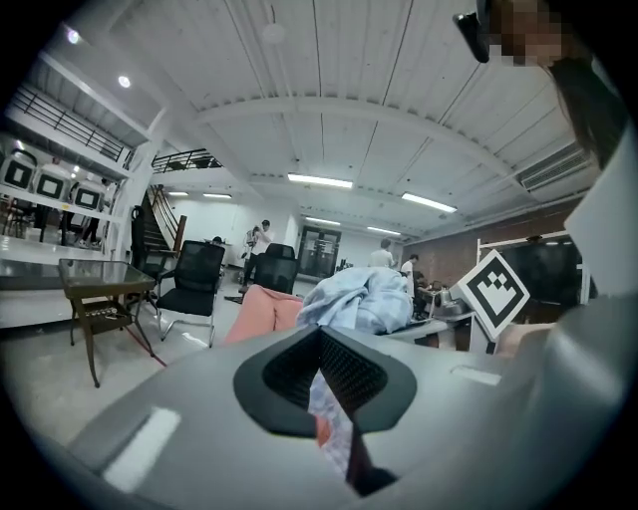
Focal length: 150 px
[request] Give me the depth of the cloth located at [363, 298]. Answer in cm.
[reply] About 15.0 cm from the camera.
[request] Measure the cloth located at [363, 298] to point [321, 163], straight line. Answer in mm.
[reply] Around 3193 mm, point to point.
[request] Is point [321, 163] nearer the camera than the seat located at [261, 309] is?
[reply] no
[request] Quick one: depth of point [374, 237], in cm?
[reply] Close to 480.6 cm.
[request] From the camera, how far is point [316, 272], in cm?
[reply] Its depth is about 467.7 cm.
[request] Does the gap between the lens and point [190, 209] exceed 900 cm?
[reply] no
